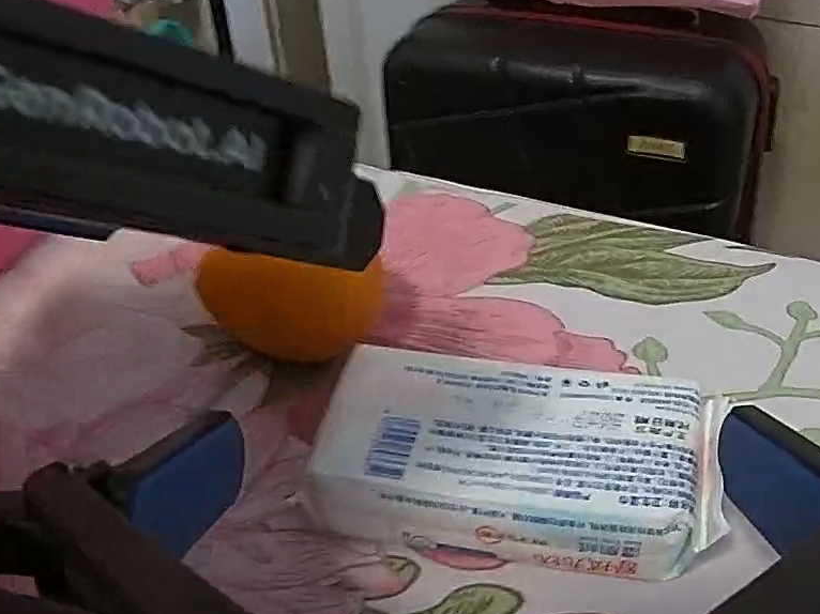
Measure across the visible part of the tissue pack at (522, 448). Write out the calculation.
Physical size ≈ 4.0 cm
Opposite edges: (509, 561), (532, 366)
Size in pixels = sqrt((532 - 509)^2 + (561 - 366)^2) = 196 px
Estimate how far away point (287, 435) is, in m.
0.185
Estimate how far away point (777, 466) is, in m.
0.101
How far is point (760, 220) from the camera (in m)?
0.943
